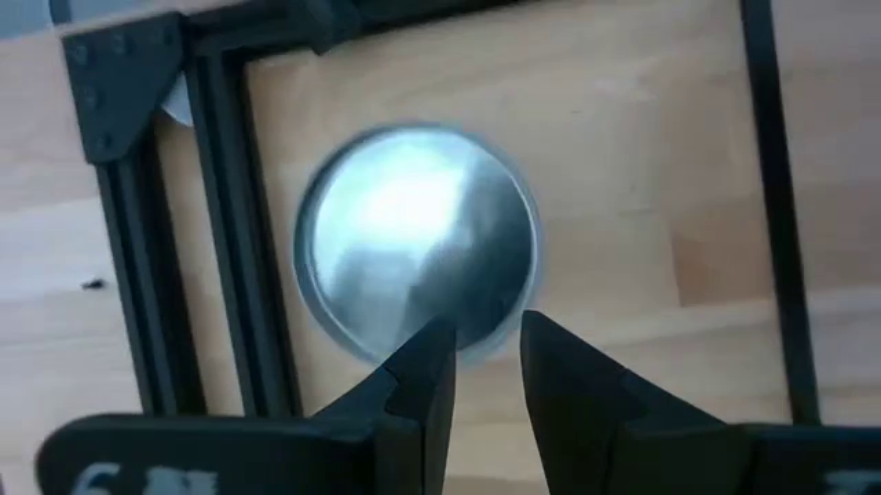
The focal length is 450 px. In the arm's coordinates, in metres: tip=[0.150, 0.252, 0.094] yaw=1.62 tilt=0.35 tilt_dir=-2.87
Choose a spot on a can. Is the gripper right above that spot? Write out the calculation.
Can: at (416, 244)
Going straight down, the gripper lands at: (484, 293)
Error right in the image ≈ -0.030 m
Error up in the image ≈ 0.022 m
Image right, in the arm's axes = (cos(yaw), sin(yaw)) = (cos(1.62), sin(1.62)) = (-0.049, 0.999)
Image up, in the arm's axes = (-sin(yaw), cos(yaw)) = (-0.999, -0.049)
Move = error right * image right + error up * image up = -0.030 * (-0.049, 0.999) + 0.022 * (-0.999, -0.049) = (-0.021, -0.031) m
Goal = tip + move = (0.150, 0.252) + (-0.021, -0.031) = (0.129, 0.221) m
Length of the move = sqrt((-0.021)^2 + (-0.031)^2) = 0.037 m
Lined up (within 0.02 m)? 0.037 >= 0.02, so no
